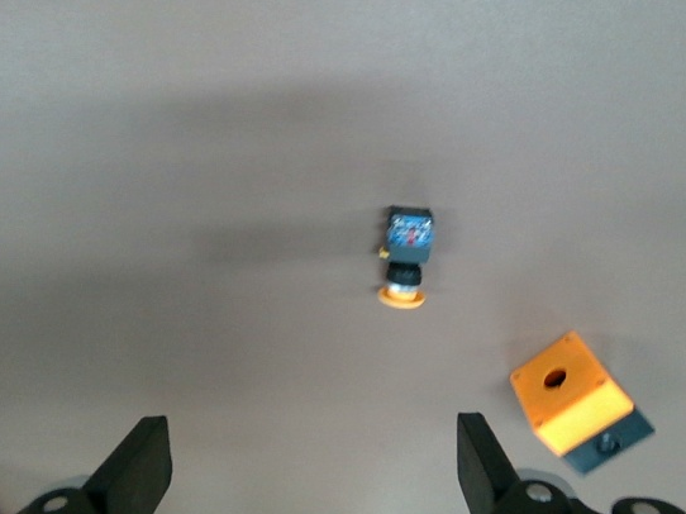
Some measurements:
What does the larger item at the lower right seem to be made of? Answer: It seems to be made of hard plastic.
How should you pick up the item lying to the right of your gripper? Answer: Turn the gripper to line up with its angled sides, then close gently on two opposite sides.
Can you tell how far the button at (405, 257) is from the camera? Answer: 15.2 inches.
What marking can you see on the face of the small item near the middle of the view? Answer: It has a bright blue and white patterned patch with a bit of red in it.
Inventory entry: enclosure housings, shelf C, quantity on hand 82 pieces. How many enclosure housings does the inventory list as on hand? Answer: The inventory lists 82 pieces on hand.
